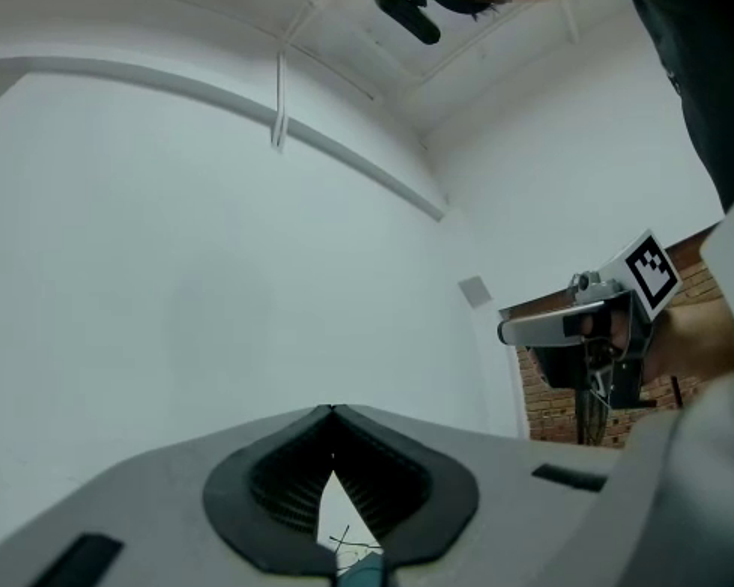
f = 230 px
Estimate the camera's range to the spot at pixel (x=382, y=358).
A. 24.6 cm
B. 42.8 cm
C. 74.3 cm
C

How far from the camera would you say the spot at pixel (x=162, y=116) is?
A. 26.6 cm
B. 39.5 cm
B

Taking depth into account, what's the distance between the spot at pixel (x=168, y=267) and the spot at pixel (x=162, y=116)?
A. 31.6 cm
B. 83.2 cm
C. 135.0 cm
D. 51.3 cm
D

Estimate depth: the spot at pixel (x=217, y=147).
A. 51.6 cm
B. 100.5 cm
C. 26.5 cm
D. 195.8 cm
A

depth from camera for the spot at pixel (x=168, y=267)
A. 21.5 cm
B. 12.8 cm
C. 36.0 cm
C

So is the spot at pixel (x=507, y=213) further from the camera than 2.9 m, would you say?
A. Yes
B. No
B

